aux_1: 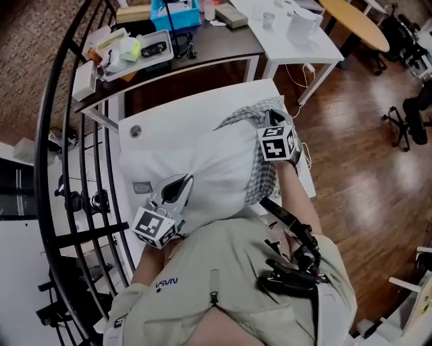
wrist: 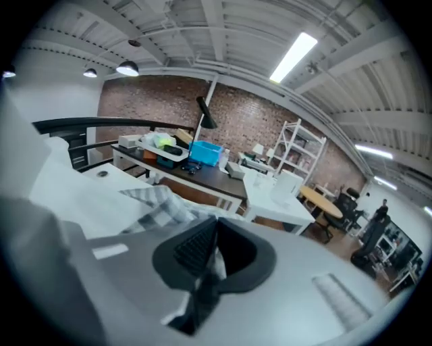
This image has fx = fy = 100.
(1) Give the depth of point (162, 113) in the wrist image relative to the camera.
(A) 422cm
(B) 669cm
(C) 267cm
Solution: C
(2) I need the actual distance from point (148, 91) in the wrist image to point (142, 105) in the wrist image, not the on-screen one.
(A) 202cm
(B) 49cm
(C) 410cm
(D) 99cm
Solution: B
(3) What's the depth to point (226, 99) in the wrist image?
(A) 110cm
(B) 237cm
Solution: B
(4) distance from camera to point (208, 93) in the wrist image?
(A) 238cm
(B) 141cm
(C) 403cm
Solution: A
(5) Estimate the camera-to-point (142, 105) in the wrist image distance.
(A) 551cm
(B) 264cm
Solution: B
